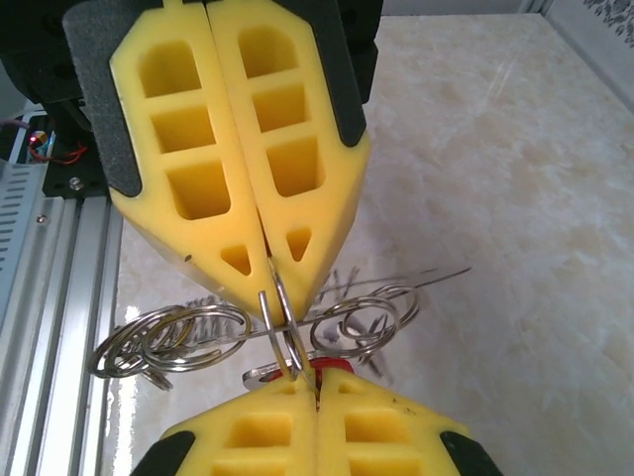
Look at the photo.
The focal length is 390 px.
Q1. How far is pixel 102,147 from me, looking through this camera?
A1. 7.4 centimeters from the camera.

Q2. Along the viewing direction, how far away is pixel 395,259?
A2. Maybe 40.1 centimeters.

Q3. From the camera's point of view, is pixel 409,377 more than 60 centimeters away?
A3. No.

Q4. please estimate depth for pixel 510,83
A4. 58.8 centimeters, roughly.

